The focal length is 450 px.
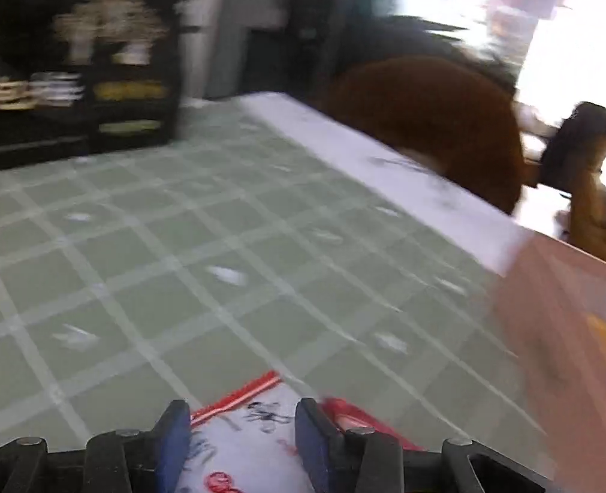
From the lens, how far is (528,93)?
1.885 metres

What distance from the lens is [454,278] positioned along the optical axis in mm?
344

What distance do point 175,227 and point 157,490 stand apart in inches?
8.79

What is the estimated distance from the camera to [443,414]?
0.221m

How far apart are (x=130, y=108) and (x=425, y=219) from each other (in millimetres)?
284

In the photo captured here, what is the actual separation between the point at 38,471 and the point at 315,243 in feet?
0.871

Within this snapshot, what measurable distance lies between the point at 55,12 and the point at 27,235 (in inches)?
7.03

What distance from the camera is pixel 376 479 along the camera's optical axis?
0.077 m

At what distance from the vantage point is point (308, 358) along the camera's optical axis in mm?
227

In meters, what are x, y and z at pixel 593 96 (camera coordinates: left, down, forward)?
(-3.044, -1.633, 3.753)

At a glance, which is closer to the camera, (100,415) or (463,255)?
(100,415)

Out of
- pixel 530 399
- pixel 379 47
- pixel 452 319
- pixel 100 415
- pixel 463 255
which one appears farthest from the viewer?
pixel 379 47

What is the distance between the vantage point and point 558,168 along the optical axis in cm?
174.8

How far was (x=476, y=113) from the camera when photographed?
0.919 metres

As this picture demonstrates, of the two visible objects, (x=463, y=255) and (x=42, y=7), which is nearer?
(x=42, y=7)

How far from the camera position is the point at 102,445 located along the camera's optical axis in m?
0.082

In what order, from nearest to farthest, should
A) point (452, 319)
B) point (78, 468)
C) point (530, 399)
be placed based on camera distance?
1. point (78, 468)
2. point (530, 399)
3. point (452, 319)

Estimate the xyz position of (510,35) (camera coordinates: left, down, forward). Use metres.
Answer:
(-1.151, -1.166, 2.063)

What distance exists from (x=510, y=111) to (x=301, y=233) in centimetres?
79.2

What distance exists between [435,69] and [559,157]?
1129 millimetres

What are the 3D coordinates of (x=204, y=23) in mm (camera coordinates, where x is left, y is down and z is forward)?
(273, -685, 1219)

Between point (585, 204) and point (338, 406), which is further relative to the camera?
point (585, 204)

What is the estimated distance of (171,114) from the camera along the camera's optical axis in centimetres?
38.0
